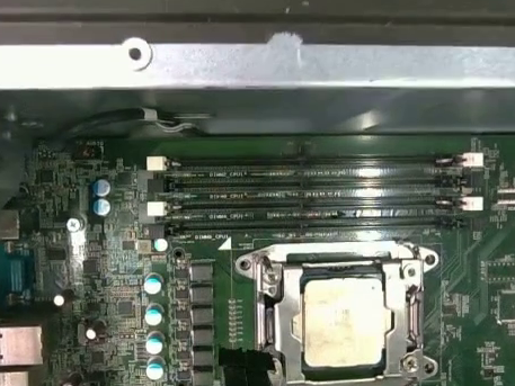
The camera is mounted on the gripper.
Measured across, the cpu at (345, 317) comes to 4.5 centimeters.
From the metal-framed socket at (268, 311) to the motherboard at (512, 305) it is 13.0 centimeters.
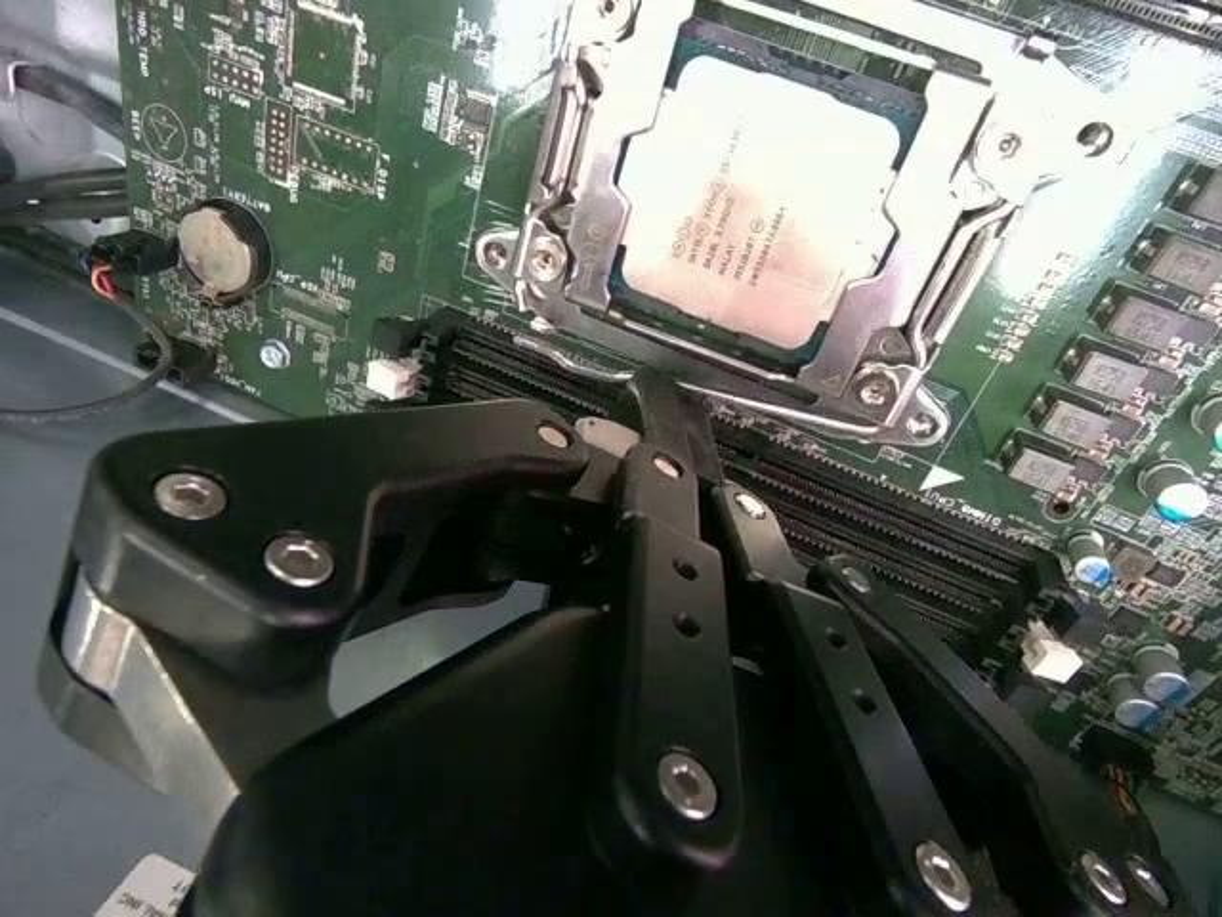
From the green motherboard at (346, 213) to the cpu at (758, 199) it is 9.3 centimeters.
